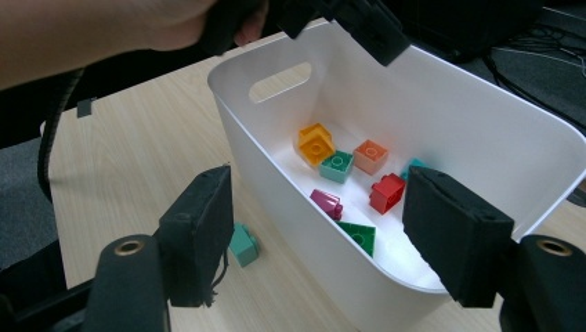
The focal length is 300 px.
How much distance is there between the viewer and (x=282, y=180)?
0.20 m

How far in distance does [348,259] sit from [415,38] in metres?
1.86

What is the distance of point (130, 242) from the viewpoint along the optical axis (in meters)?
0.07

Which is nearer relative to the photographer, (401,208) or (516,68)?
(401,208)

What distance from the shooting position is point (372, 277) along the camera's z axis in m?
0.16

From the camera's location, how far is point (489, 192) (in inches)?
10.60

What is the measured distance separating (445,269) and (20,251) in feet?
4.52

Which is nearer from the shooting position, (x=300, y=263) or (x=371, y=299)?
(x=371, y=299)

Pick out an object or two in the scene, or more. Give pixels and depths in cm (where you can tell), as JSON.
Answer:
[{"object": "red brick", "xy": [386, 191], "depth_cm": 30.8}, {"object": "magenta brick", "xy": [326, 202]}, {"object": "yellow brick", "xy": [315, 143], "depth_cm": 37.2}]

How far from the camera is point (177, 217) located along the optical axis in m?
0.07

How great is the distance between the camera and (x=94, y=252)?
0.32m

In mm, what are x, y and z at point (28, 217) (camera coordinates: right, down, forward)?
(-982, 191, 1109)

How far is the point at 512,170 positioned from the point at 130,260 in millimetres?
283

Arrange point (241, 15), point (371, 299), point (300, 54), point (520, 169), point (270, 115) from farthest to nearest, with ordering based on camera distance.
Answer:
point (270, 115) → point (300, 54) → point (520, 169) → point (241, 15) → point (371, 299)

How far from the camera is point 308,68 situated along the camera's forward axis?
1.755ft

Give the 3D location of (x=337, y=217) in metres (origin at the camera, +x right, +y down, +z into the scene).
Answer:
(0.048, 0.053, 0.311)

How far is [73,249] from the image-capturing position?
1.065ft

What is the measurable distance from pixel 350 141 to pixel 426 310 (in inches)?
10.19
